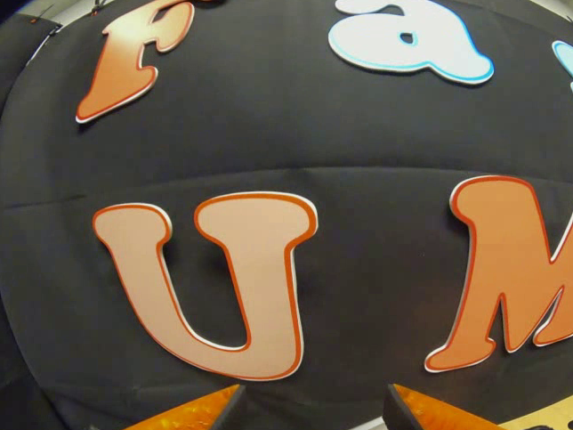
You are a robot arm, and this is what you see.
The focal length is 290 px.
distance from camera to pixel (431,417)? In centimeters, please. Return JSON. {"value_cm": 7.7}
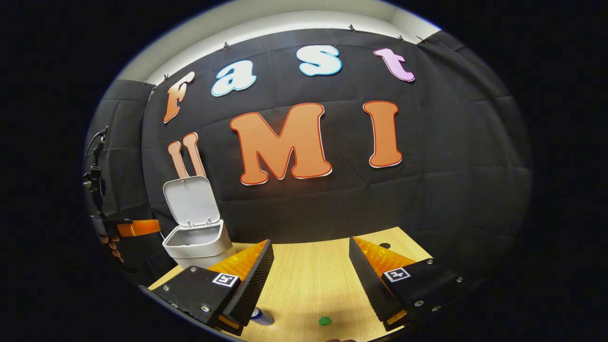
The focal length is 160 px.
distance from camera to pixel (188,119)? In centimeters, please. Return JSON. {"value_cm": 51.7}
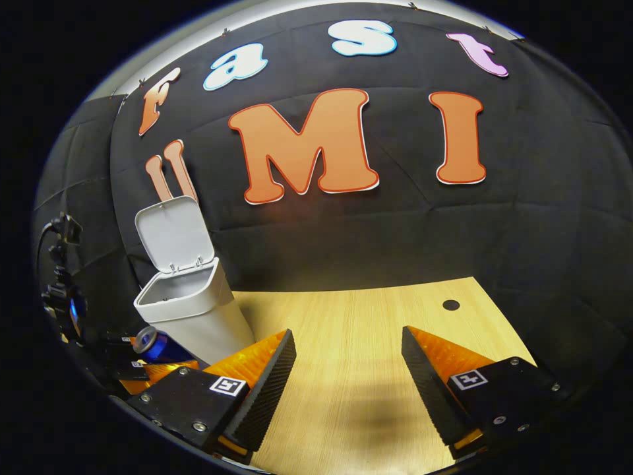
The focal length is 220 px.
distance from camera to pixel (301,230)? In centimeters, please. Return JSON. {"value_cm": 58.1}
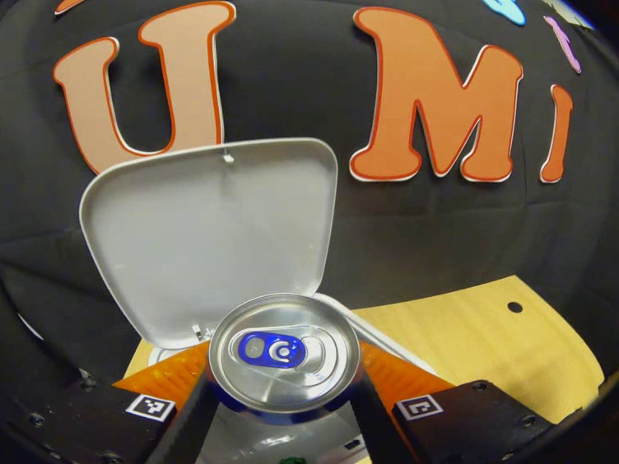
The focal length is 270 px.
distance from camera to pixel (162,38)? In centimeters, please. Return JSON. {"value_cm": 20.9}
